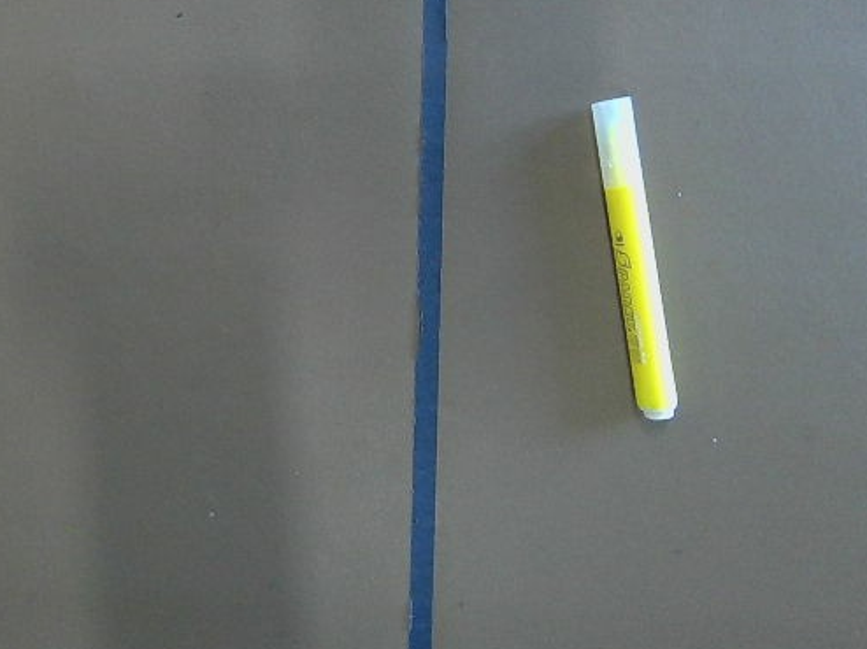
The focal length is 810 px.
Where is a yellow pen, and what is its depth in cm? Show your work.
Position in the image: (616, 134)
Opposite edges: (610, 100), (659, 419)
Apparent size = sqrt((659 - 610)**2 + (419 - 100)**2) = 323 px
True size ~ 13.3 cm
Distance from the camera = focal length * true size / apparent size = 810 * 13.3 / 323 = 33.4 cm
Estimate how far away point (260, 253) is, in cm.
35.2
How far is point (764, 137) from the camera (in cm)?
33.4
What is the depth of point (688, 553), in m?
0.346
